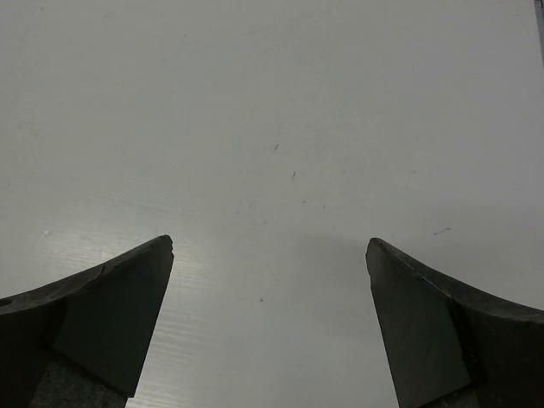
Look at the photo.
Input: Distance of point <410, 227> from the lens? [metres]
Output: 0.315 metres.
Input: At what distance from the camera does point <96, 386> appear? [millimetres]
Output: 92 millimetres.
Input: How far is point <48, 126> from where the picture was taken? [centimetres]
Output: 36.4 centimetres.
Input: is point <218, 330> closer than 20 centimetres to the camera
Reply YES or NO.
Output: NO.
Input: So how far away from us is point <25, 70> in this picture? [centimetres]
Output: 39.0 centimetres.
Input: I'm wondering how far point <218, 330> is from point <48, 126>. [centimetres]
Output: 28.1 centimetres.
